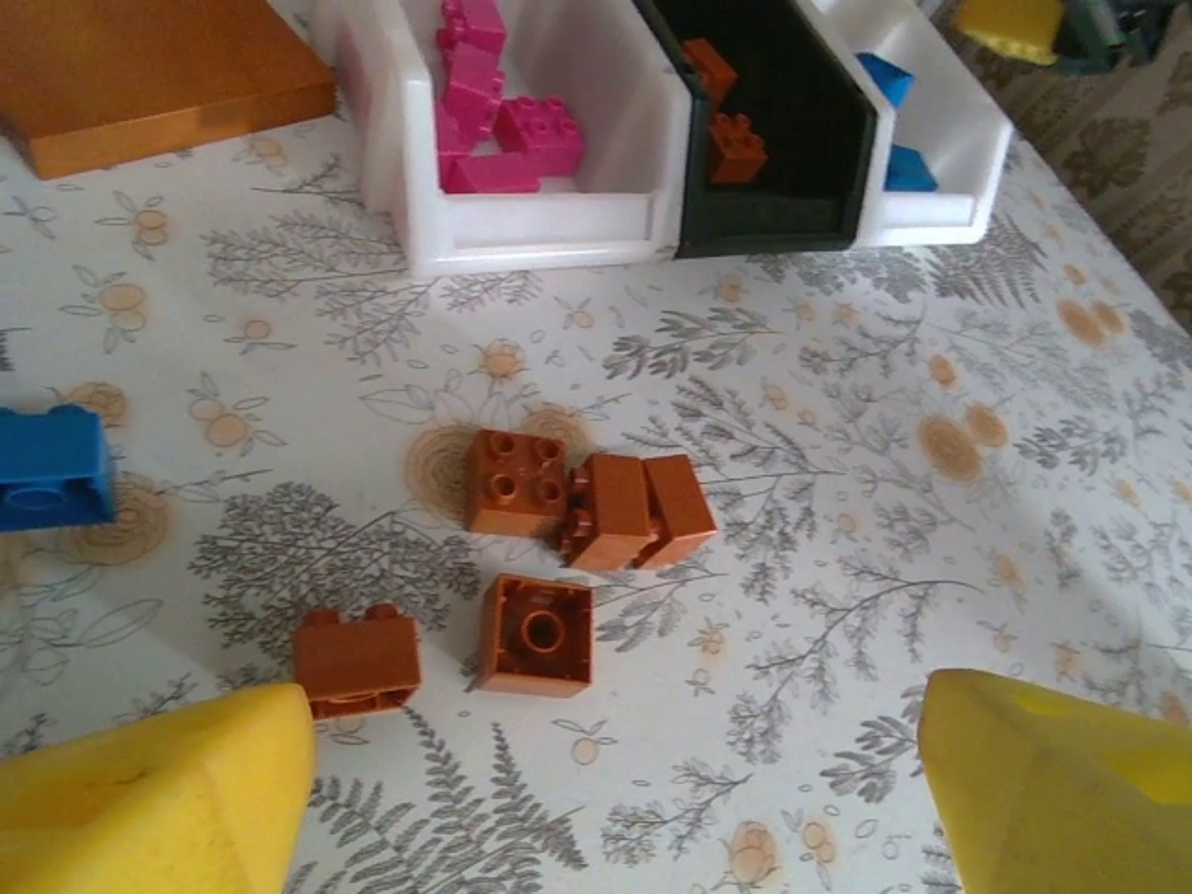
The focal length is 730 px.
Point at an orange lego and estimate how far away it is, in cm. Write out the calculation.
Pixel: (535, 628)
Endpoints: (532, 693), (542, 581)
Size in pixels = sqrt((542 - 532)**2 + (693 - 581)**2) = 112 px
True size ~ 3.4 cm
Distance = focal length * true size / size in pixels = 730 * 3.4 / 112 = 22.2 cm
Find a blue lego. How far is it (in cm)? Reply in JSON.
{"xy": [56, 464], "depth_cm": 18.4}
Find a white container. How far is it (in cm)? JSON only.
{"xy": [589, 54], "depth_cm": 33.6}
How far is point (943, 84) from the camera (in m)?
0.443
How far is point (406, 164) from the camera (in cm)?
25.1
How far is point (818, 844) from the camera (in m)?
0.246
